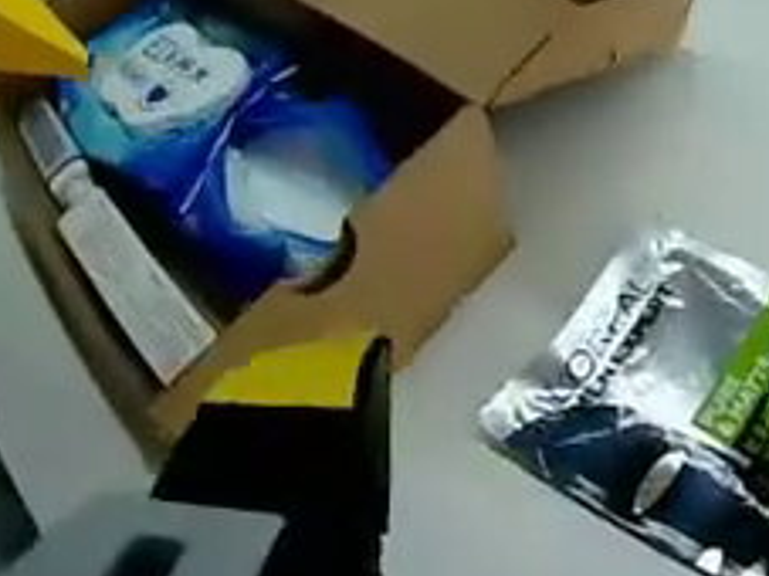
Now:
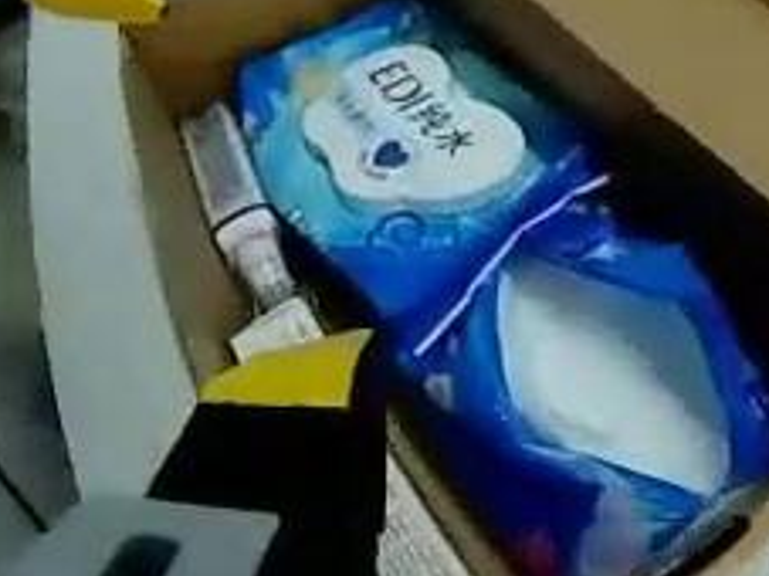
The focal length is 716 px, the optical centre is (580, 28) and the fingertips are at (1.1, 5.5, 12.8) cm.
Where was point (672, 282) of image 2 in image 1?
[336, 118]
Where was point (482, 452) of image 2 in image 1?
[215, 254]
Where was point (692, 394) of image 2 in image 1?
[346, 182]
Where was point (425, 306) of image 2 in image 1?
[183, 179]
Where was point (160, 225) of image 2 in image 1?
[7, 183]
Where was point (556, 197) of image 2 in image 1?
[259, 86]
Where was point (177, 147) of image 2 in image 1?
[16, 135]
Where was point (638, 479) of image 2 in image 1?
[312, 242]
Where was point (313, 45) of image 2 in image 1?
[102, 40]
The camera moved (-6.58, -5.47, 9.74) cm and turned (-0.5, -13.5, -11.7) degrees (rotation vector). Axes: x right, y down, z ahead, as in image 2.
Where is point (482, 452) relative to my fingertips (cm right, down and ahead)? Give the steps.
Same point in image 1: (215, 254)
Lens distortion: too large to triangulate
Estimated depth: about 16.6 cm
Right of the camera: about -2.6 cm
Down from the camera: about 11.4 cm
From the fingertips = (right, down, depth) - fingertips = (-2.6, 11.4, 16.6) - (1.1, 5.5, 12.8) = (-3.7, 5.9, 3.8) cm
Between the fingers? no
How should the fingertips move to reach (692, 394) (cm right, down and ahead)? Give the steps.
Same point in image 1: (346, 182)
Lens distortion: too large to triangulate
Estimated depth: about 17.5 cm
Right of the camera: about 3.1 cm
Down from the camera: about 10.0 cm
From the fingertips = (right, down, depth) - fingertips = (3.1, 10.0, 17.5) - (1.1, 5.5, 12.8) = (2.0, 4.5, 4.7) cm
Between the fingers? no
